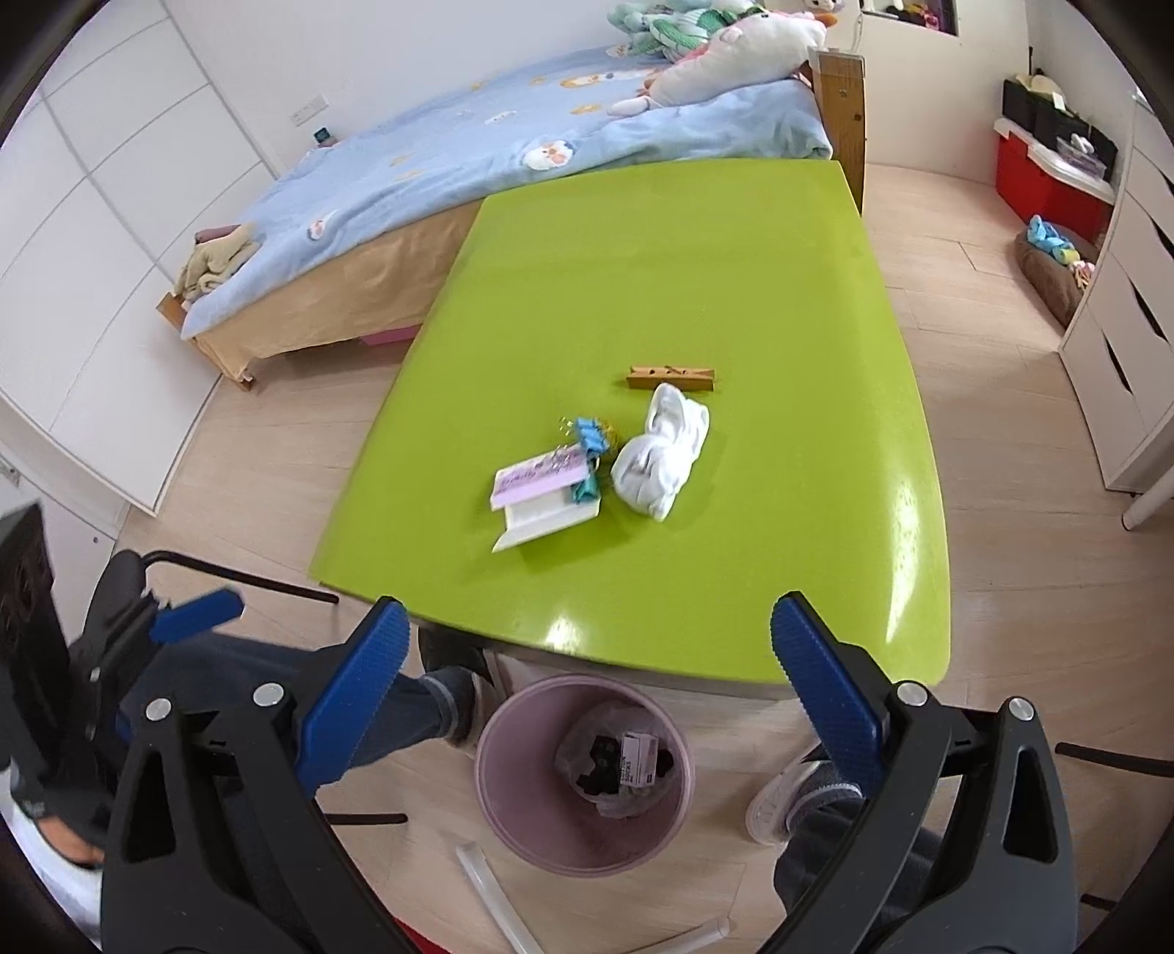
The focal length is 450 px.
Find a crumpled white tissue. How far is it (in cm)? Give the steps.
Pixel: (663, 461)
Opposite edges: (630, 507), (691, 399)
Apparent size = √((691 − 630)² + (507 − 399)²) = 124 px
Real size ≈ 7.0 cm
Distance from the camera = focal length × real size / apparent size = 450 × 7.0 / 124 = 25.4 cm
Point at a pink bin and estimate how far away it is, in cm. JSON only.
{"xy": [584, 770], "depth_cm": 49.3}
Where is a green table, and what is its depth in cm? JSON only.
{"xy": [661, 279], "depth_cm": 36.4}
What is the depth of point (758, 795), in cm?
43.0
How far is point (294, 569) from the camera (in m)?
0.860
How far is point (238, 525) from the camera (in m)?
1.018
